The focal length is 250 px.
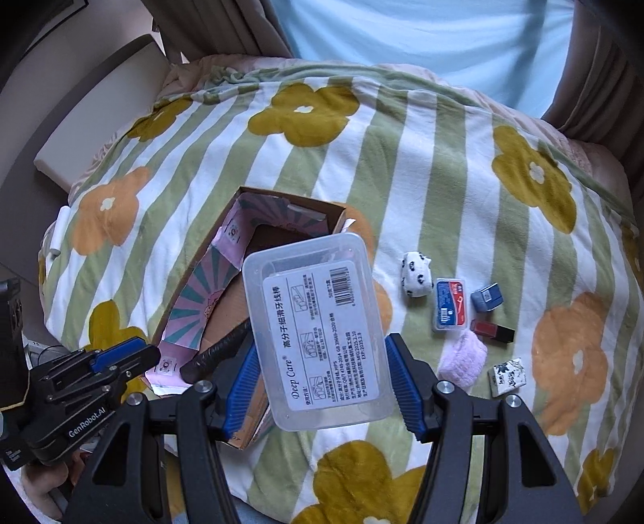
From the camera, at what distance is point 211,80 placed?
23.98 inches

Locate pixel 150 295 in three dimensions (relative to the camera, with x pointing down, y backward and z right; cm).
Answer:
(3.9, -37.6, -32.2)

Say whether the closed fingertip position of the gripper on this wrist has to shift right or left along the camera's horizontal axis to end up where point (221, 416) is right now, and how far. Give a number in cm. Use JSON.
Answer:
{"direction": "left", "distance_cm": 3.4}

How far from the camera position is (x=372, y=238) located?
0.382 meters

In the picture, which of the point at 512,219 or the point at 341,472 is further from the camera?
the point at 512,219

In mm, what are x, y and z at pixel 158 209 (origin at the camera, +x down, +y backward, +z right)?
(-135, -417, -343)

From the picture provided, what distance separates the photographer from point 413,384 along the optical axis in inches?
3.09

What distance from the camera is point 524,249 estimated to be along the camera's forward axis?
320mm

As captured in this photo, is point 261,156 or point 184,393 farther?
point 261,156

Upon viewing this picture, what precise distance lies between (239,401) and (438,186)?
0.428 metres

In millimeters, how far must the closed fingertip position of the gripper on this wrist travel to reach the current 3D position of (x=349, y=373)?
35

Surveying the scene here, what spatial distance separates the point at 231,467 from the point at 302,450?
11.6 centimetres

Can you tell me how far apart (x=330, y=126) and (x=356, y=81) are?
176mm

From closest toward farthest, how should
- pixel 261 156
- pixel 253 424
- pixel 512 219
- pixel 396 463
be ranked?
pixel 253 424, pixel 396 463, pixel 512 219, pixel 261 156

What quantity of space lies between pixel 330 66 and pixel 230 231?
573 millimetres

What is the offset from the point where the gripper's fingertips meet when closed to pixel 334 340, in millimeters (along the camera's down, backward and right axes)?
(-9, 31, 4)

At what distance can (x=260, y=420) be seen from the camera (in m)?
0.216

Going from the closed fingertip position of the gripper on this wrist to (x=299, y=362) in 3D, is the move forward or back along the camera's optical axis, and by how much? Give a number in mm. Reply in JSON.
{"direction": "back", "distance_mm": 31}

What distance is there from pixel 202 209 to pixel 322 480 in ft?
1.646

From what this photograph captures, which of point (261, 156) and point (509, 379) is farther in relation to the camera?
point (261, 156)

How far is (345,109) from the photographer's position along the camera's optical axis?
0.470 meters

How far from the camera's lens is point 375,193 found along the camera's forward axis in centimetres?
40.4

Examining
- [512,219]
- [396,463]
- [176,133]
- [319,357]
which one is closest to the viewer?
[319,357]

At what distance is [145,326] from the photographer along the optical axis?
1.162ft

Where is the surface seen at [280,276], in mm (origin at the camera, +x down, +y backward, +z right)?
(1, -104, -18)

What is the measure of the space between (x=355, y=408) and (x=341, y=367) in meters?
0.021

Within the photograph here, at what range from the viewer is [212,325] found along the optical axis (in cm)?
35.1
